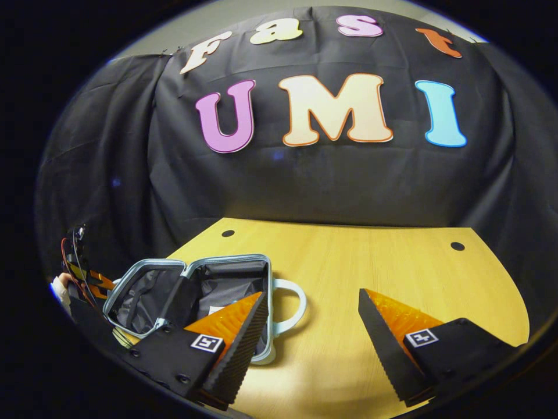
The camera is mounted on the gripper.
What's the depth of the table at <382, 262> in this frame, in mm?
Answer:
473 mm.
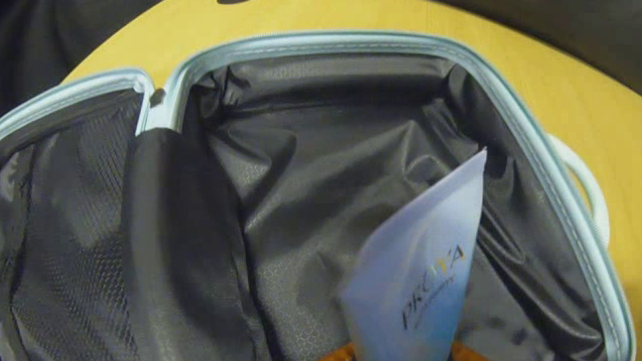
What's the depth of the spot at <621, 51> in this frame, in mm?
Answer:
368 mm.
